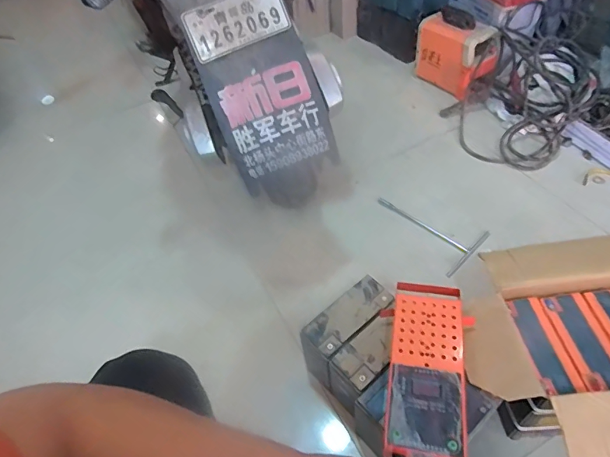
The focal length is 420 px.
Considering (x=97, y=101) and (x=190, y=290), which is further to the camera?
(x=97, y=101)

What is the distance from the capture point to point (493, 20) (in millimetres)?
1360

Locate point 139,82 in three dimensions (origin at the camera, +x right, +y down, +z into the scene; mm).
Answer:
(-709, -627, 1822)

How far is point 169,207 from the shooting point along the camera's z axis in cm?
129.5

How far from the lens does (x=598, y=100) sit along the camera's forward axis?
1.245 metres

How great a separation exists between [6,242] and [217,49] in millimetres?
988

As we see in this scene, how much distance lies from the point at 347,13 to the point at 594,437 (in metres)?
1.695

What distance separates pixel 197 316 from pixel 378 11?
1.345 metres

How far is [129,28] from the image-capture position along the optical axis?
193.2 centimetres

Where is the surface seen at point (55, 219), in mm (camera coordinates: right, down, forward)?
(-792, -29, 1349)

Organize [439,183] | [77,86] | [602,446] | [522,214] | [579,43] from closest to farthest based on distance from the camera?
[602,446], [522,214], [439,183], [579,43], [77,86]

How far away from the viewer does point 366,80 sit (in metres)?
1.516

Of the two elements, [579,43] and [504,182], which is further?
[579,43]

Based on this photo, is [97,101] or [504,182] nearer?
[504,182]

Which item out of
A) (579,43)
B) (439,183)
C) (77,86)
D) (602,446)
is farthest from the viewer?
(77,86)

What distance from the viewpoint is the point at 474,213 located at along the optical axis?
1136 mm

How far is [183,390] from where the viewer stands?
0.492 meters

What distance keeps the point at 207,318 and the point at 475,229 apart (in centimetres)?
73.4

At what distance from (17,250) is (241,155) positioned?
899mm

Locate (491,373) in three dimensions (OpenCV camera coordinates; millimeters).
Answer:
(297, 230, 674)

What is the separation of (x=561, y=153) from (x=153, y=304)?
4.027 feet

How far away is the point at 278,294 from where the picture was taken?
1.114 m

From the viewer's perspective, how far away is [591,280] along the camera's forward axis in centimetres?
73.6
